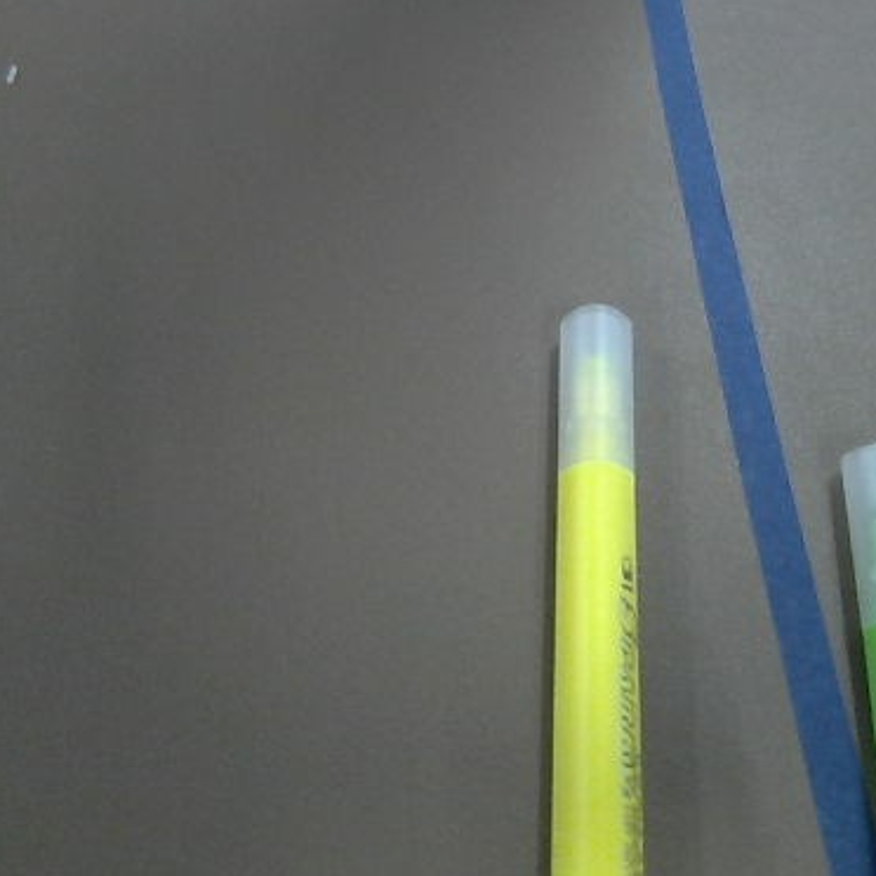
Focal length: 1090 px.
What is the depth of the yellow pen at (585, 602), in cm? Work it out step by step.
Actual size ~ 1.5 cm
Edge pixels: (556, 602), (636, 602)
Size in pixels = 636 - 556 = 80 px
Distance = focal length * actual size / size in pixels = 1090 * 1.5 / 80 = 20.4 cm
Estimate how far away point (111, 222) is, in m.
0.25
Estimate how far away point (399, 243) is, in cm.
24.9
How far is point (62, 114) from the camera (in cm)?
25.9
